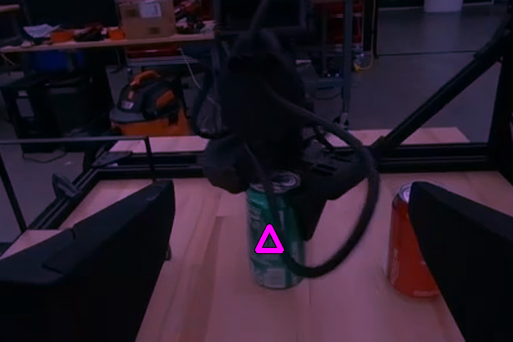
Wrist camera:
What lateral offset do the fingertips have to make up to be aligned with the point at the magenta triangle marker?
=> 0.003 m left.
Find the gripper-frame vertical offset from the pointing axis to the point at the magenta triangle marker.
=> 0.180 m down.
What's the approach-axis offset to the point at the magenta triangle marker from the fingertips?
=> Around 0.235 m.
